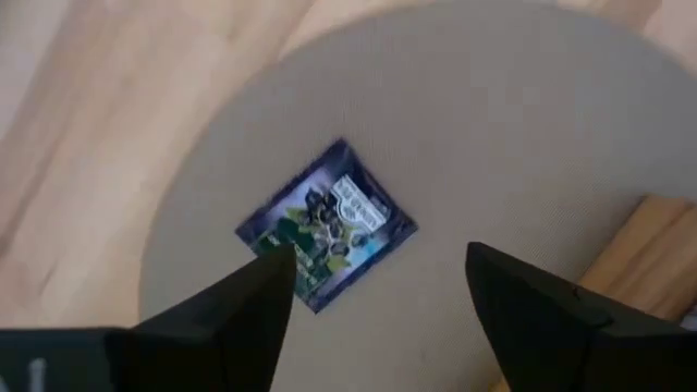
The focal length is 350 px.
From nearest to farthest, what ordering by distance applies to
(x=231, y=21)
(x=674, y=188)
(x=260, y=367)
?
(x=260, y=367) → (x=231, y=21) → (x=674, y=188)

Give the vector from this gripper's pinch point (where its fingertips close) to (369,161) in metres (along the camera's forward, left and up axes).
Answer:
(0.076, 0.000, 0.039)

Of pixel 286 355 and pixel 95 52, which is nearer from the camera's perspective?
pixel 95 52

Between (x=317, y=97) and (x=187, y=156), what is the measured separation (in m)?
0.074

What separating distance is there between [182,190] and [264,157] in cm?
4.7

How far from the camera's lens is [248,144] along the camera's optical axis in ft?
0.597

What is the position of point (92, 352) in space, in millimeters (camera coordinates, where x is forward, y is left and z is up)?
(34, 25, -15)

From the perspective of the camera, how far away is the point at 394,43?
17.4 centimetres

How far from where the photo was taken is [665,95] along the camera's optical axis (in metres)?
0.185

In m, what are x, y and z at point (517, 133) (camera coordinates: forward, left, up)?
(0.186, -0.088, 0.035)

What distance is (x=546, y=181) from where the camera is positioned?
0.192 m

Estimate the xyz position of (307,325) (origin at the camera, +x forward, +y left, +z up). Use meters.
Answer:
(0.204, 0.025, -0.073)

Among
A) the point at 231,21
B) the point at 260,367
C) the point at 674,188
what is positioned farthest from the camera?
the point at 674,188

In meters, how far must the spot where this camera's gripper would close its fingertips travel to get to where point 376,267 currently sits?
0.090

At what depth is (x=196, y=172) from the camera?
0.184 metres

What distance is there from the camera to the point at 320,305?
7.90 inches

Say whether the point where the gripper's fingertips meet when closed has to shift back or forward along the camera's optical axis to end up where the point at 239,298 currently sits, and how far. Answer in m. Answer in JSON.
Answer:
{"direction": "back", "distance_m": 0.040}

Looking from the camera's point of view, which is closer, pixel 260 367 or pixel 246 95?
pixel 260 367

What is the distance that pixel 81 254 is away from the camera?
19.1 centimetres

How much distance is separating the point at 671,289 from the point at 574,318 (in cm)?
14.8

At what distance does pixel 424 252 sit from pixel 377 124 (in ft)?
0.246

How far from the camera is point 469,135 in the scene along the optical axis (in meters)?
0.185

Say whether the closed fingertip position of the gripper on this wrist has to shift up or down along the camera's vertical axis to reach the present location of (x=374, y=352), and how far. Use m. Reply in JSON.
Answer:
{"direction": "down", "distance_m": 0.072}

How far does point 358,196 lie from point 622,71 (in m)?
0.152

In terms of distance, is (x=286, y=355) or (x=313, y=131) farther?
(x=286, y=355)

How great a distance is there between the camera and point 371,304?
0.203 metres
